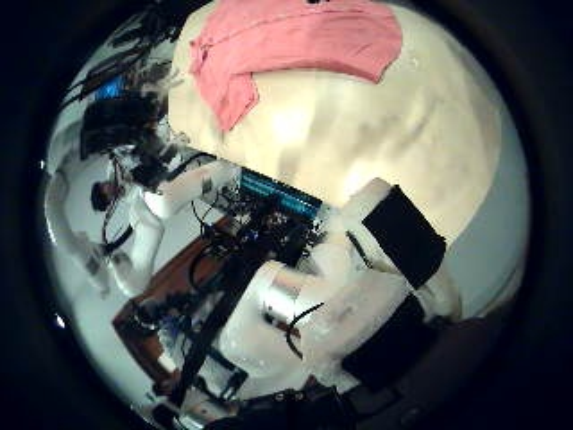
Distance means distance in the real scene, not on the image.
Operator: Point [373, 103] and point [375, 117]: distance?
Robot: Around 30 mm.
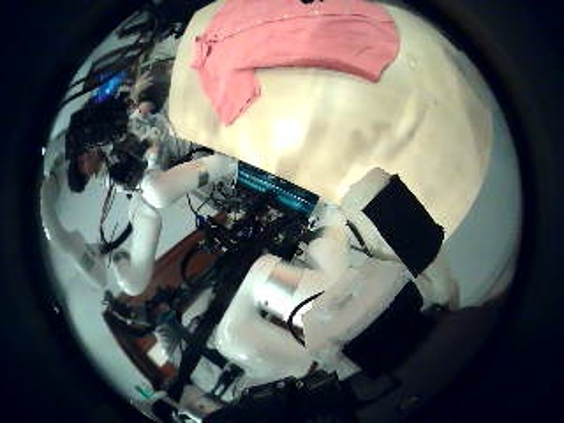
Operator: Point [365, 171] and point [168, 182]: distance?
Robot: Around 493 mm.
